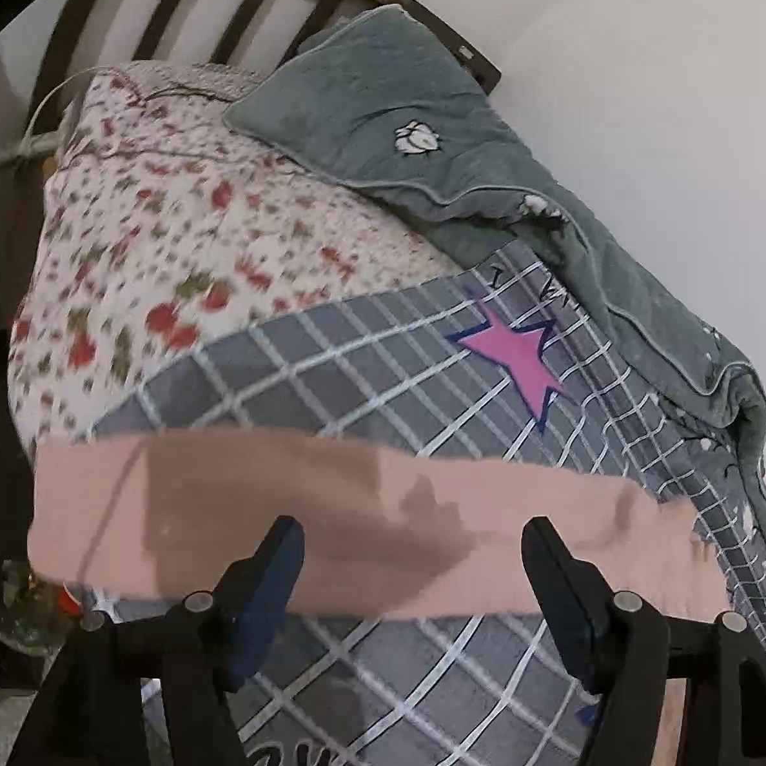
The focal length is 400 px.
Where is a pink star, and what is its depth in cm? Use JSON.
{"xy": [517, 349], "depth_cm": 39.7}
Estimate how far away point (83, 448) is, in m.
0.148
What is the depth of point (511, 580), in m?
0.210
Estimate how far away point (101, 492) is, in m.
0.141
